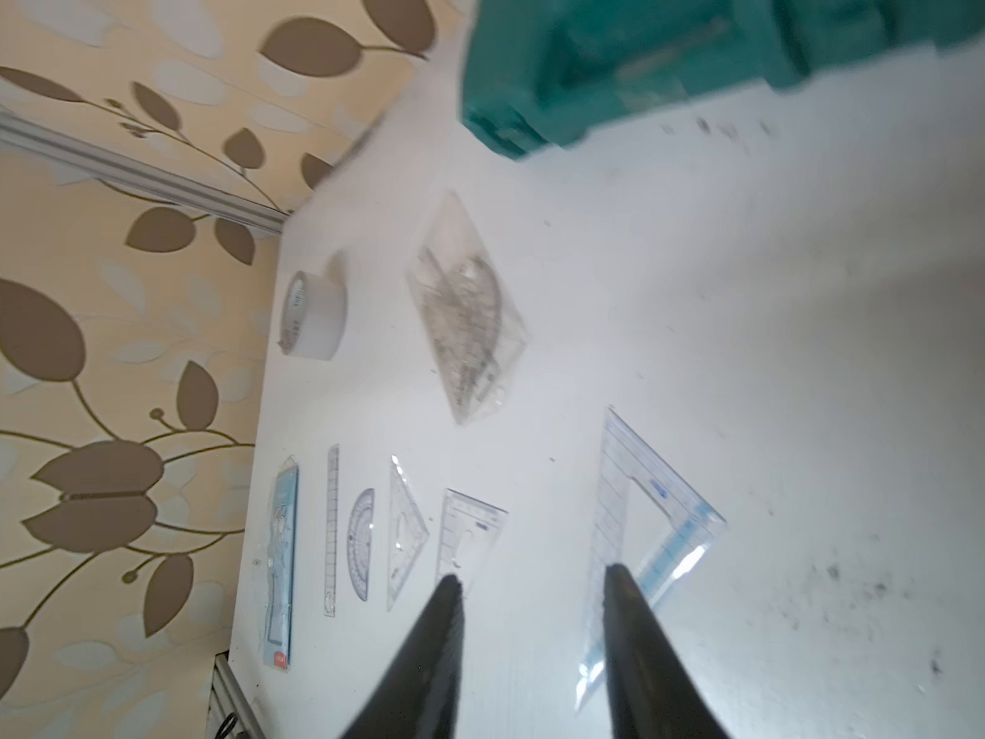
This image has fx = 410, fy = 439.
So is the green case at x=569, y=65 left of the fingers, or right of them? Right.
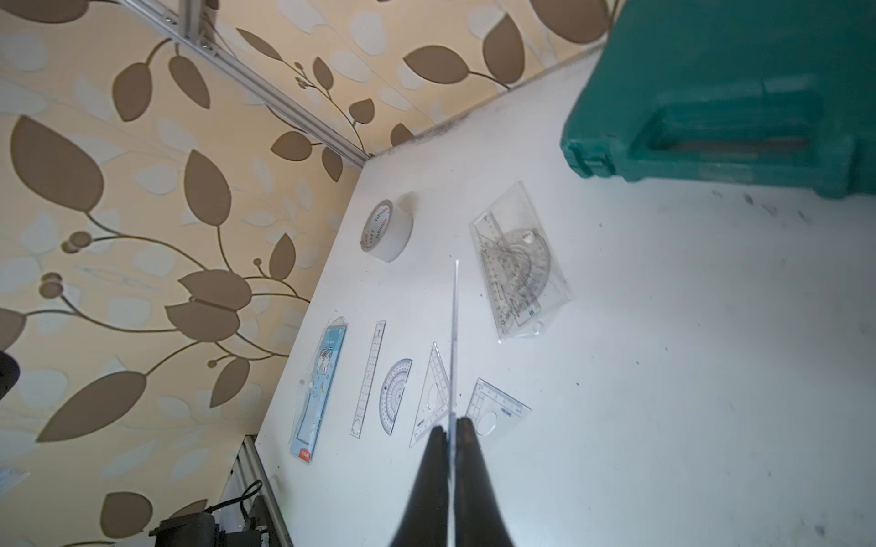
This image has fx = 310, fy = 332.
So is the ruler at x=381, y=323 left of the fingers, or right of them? Left.
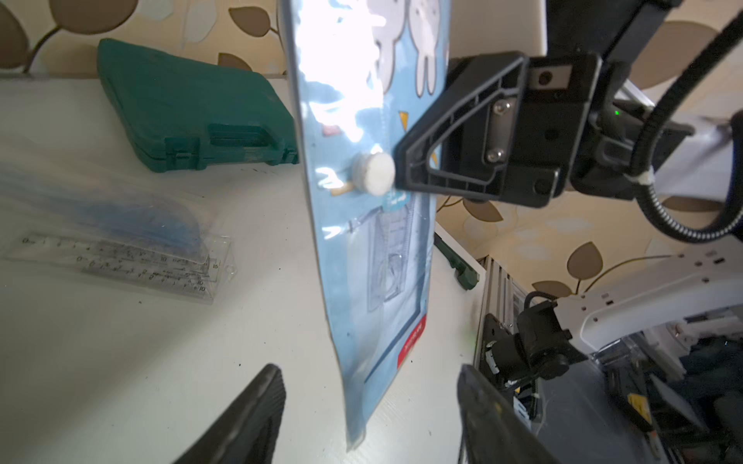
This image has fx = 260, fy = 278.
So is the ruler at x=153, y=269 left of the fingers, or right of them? Left.
